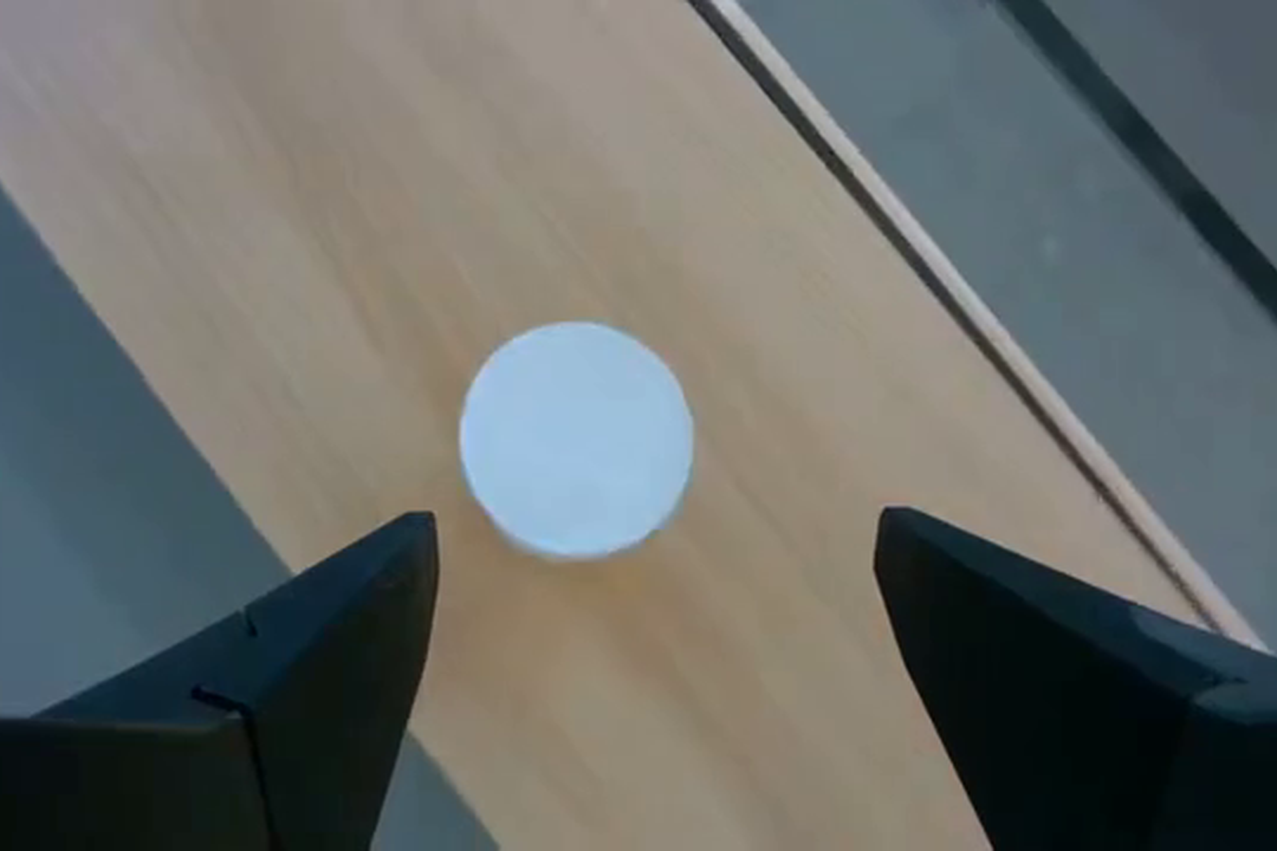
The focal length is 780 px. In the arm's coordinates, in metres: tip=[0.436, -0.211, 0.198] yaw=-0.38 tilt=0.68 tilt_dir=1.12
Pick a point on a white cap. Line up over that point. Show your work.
White cap: at (575, 443)
Spot straight below the gripper: (619, 613)
Offset right in the image ≈ -0.014 m
Offset up in the image ≈ 0.025 m
Image right, in the arm's axes = (cos(yaw), sin(yaw)) = (cos(-0.38), sin(-0.38)) = (0.929, -0.371)
Image up, in the arm's axes = (-sin(yaw), cos(yaw)) = (0.371, 0.929)
Move = offset right × image right + offset up × image up = -0.014 × (0.929, -0.371) + 0.025 × (0.371, 0.929) = (-0.004, 0.028) m
Target = tip + move = (0.436, -0.211) + (-0.004, 0.028) = (0.432, -0.183) m
Distance to move = √((-0.004)² + 0.028²) = 0.028 m
Lined up to begin with (within 0.02 m)? 0.028 ≥ 0.02, so no
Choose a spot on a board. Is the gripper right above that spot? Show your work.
Board: at (206, 237)
Spot straight below the gripper: (619, 613)
Offset right in the image ≈ -0.114 m
Offset up in the image ≈ 0.096 m
Image right, in the arm's axes = (cos(yaw), sin(yaw)) = (cos(-0.38), sin(-0.38)) = (0.929, -0.371)
Image up, in the arm's axes = (-sin(yaw), cos(yaw)) = (0.371, 0.929)
Move = offset right × image right + offset up × image up = -0.114 × (0.929, -0.371) + 0.096 × (0.371, 0.929) = (-0.070, 0.131) m
Target = tip + move = (0.436, -0.211) + (-0.070, 0.131) = (0.366, -0.080) m
Distance to move = √((-0.070)² + 0.131²) = 0.149 m
Lined up (within 0.02 m)? 0.149 ≥ 0.02, so no
